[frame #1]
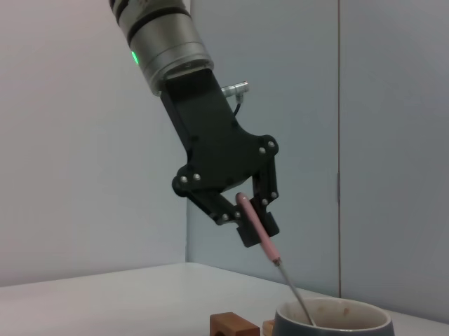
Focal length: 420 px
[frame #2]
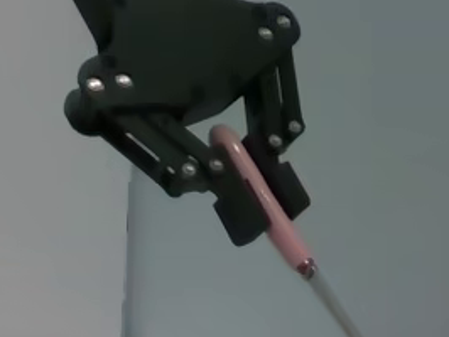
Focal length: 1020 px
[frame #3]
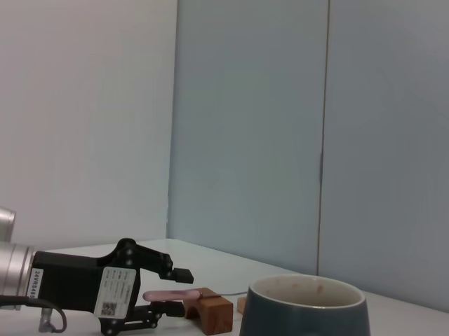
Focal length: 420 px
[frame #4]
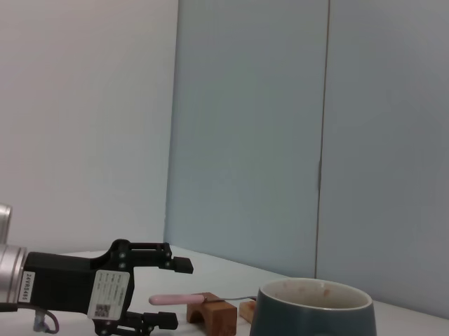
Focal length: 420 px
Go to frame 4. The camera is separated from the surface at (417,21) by 0.59 m.
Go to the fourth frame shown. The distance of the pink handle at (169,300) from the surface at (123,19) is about 0.63 m.
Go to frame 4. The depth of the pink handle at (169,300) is 0.42 m.
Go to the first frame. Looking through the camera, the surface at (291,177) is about 0.75 m away.
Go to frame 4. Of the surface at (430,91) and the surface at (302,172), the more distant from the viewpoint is the surface at (302,172).
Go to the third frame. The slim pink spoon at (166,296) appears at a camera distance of 0.41 m.
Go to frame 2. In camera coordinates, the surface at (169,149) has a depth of 0.33 m.
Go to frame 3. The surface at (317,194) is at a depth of 0.68 m.
